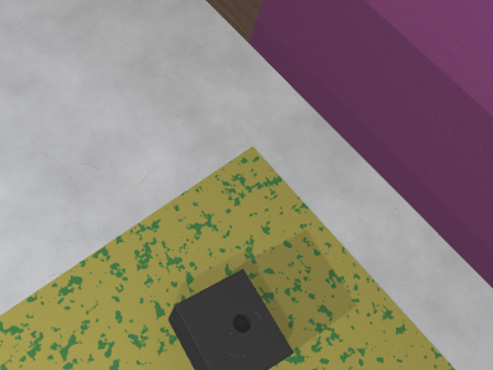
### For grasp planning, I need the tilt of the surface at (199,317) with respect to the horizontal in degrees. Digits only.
0

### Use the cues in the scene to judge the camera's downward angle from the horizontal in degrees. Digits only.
60

